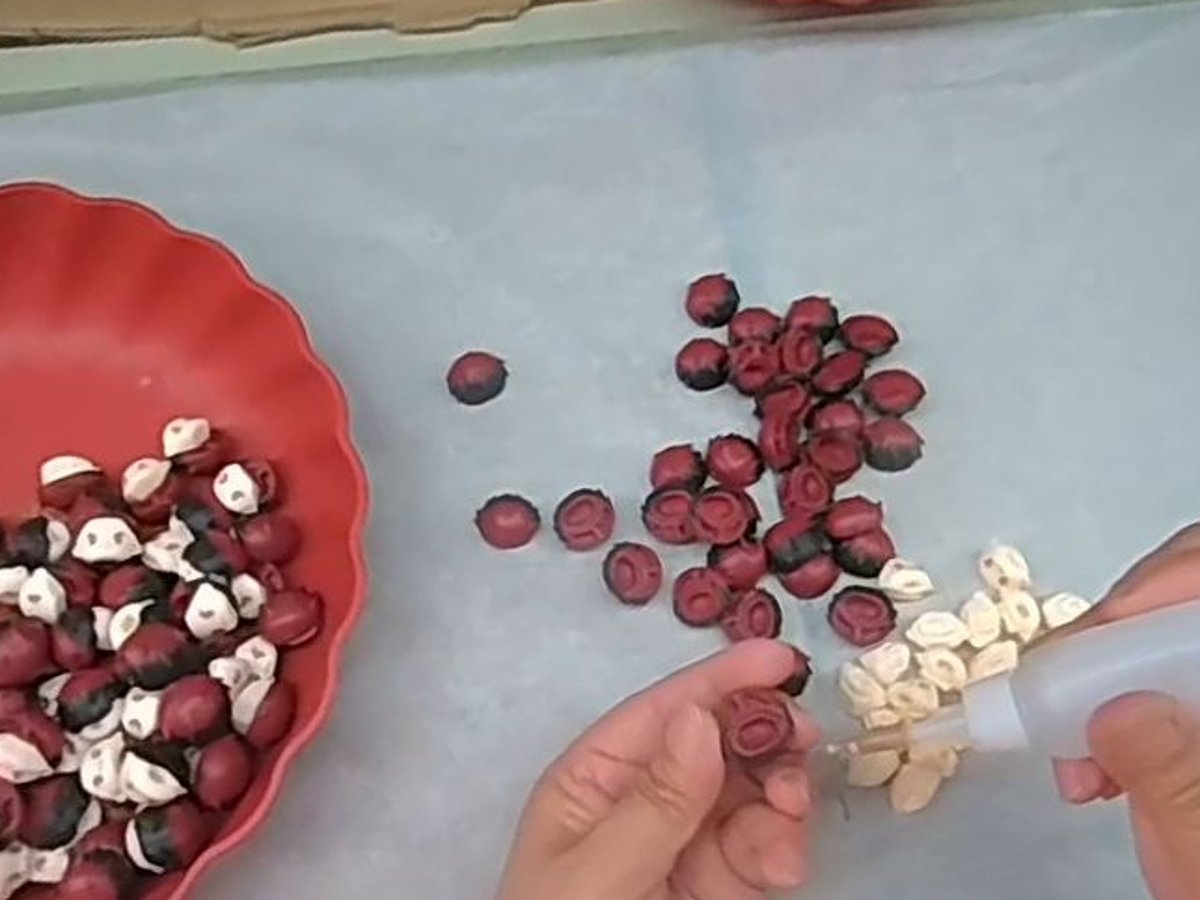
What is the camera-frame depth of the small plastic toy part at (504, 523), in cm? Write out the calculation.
Edges: (474, 523), (541, 523)
Real span parallel to the image plane ~ 2.2 cm
Span in the image = 541 - 474 = 67 px
Focal length ~ 1070 px
Distance = focal length * real span / span in the image = 1070 * 2.2 / 67 = 35.1 cm
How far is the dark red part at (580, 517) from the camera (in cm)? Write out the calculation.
Edges: (584, 489), (584, 552)
Real span parallel to the image plane ~ 2.1 cm
Span in the image = 552 - 489 = 63 px
Distance = focal length * real span / span in the image = 1070 * 2.1 / 63 = 35.7 cm
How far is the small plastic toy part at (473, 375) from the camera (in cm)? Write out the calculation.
Edges: (445, 376), (509, 376)
Real span parallel to the image plane ~ 2.2 cm
Span in the image = 509 - 445 = 64 px
Distance = focal length * real span / span in the image = 1070 * 2.2 / 64 = 36.8 cm
